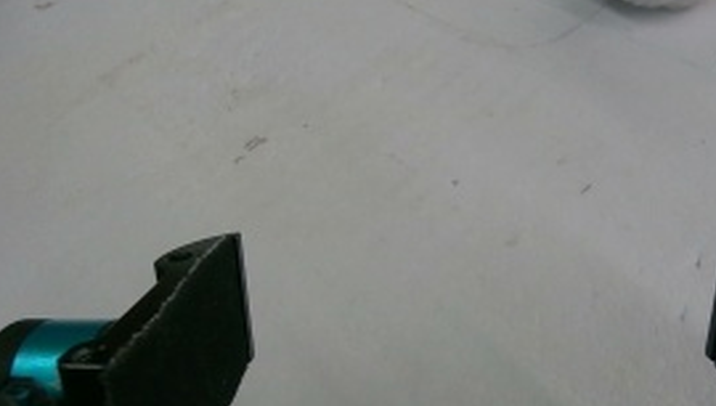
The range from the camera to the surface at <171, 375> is seventy-eight millimetres.
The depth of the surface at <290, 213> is two hundred four millimetres.
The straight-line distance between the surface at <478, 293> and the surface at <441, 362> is twenty-five millimetres.
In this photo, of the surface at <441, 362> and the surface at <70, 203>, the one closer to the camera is the surface at <441, 362>.
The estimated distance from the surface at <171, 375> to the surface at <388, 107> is one hundred sixty-seven millimetres.
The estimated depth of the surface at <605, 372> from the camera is one hundred forty-seven millimetres.
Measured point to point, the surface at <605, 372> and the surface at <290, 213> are one hundred fifteen millimetres apart.
